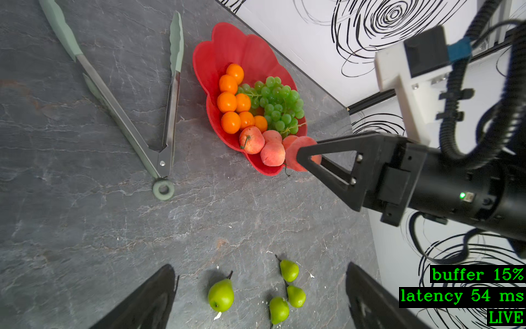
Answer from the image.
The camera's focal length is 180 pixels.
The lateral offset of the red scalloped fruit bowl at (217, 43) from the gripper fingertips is 65 mm left.
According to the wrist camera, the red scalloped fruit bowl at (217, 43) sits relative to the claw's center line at 120 mm up.
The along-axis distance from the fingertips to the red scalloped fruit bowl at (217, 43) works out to 278 mm.
